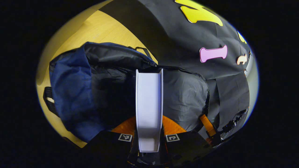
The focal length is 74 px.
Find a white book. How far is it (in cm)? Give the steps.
Position in the image: (149, 102)
Edge pixels: (135, 110), (163, 110)
Size in pixels = 163 − 135 = 28 px
Physical size ≈ 3.9 cm
Depth = focal length × physical size / size in pixels = 74 × 3.9 / 28 = 10.3 cm
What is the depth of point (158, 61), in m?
0.605
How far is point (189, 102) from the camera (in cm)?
14.8
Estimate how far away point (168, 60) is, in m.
0.554
